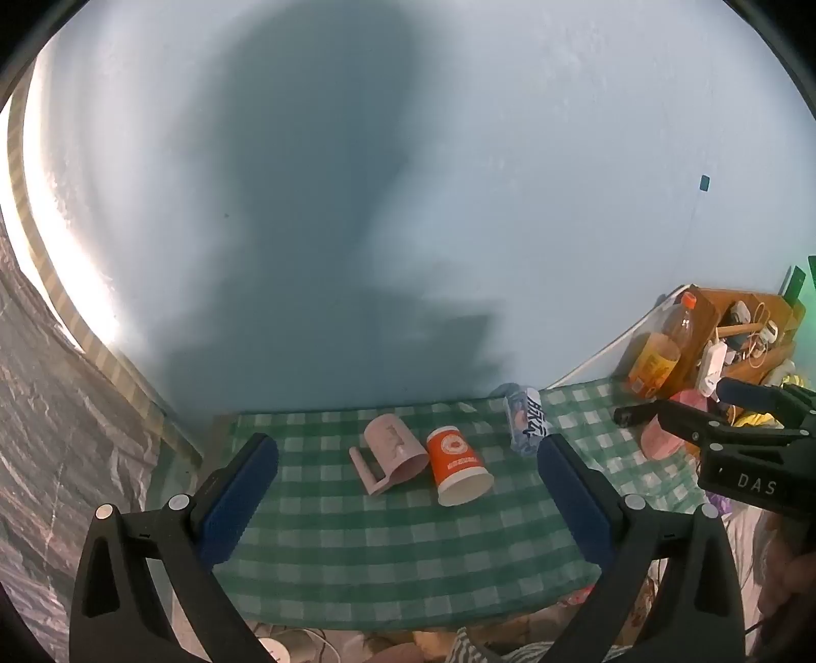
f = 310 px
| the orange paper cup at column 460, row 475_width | 7.0 cm |
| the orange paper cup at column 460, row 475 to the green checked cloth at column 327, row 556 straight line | 23.1 cm |
